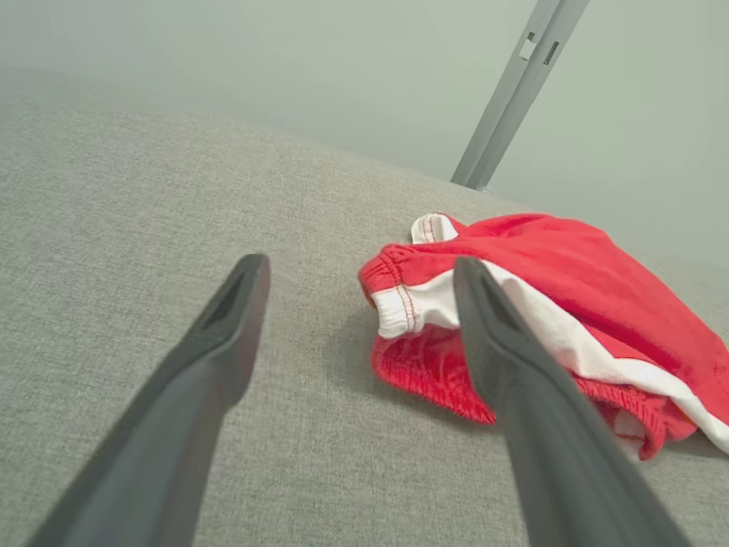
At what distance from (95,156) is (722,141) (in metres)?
0.943

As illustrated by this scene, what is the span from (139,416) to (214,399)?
0.042 ft

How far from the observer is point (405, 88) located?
27.63 inches

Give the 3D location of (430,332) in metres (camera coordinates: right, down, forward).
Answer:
(0.032, 0.028, 0.224)

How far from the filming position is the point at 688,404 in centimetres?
23.8

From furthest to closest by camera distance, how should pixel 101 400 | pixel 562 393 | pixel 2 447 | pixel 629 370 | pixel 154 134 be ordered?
pixel 154 134
pixel 629 370
pixel 101 400
pixel 2 447
pixel 562 393

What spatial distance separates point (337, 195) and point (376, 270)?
0.168 meters

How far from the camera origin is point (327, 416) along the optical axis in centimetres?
20.9

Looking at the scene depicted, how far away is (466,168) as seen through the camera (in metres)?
0.794

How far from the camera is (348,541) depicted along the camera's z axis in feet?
0.583

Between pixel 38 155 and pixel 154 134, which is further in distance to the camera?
pixel 154 134

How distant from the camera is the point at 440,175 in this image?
31.29 inches

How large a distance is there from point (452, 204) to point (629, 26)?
0.501 metres

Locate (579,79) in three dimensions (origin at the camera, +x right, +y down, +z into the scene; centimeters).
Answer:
(33.8, -30.6, 71.1)

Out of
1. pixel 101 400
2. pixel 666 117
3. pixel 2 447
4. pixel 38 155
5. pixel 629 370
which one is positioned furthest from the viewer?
pixel 666 117

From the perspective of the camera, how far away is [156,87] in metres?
0.680

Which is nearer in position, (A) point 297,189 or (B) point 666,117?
(A) point 297,189

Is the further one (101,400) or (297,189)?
(297,189)

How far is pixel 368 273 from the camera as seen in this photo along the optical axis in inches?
7.98

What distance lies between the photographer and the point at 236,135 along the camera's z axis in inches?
15.29

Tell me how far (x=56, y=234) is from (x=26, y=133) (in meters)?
0.118

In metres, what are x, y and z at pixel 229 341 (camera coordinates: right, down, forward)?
(-0.023, 0.012, 0.079)

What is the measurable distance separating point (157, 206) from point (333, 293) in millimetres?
122
